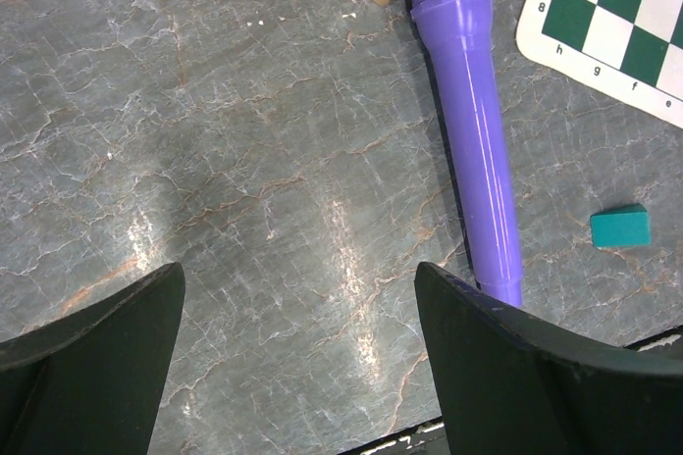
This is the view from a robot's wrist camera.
Measured against the claw, the green-and-white checkered board seen at <623, 35> lies right.
The arm's lateral step to align the jaws with the purple cylinder seen at <452, 16> is 89 mm to the right.
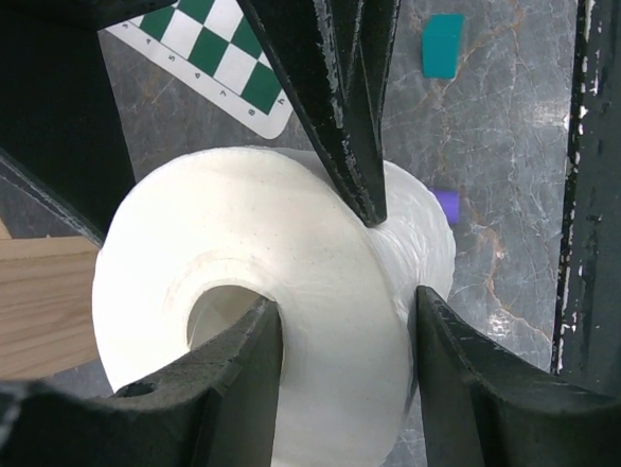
Measured against the claw, the white paper towel roll seen at <235, 227> lies left.
The arm's lateral step to align the jaws with the chessboard seen at <195, 36> is 154 mm to the left.
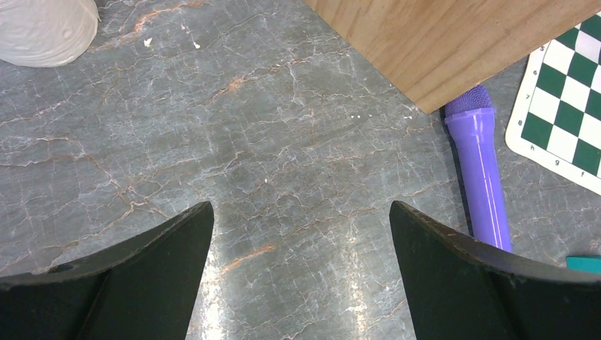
Measured against the claw, the checkered board seen at <553, 127> lies right.
The arm's lateral step to align the jaws with the paper towel roll seen at <49, 27> is 209 mm to the left.
